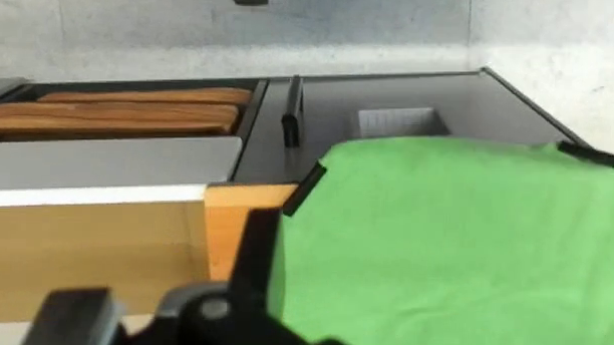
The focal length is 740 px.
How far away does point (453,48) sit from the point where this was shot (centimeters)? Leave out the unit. 108.9
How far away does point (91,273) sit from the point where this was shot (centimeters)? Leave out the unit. 71.2
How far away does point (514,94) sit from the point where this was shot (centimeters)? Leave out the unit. 90.4
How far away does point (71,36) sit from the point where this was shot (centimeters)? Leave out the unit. 113.8
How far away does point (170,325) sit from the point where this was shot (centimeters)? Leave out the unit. 11.8
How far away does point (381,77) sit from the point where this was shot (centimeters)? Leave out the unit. 105.9
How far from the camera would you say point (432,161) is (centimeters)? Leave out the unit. 55.0
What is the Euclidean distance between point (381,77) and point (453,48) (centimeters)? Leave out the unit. 12.6
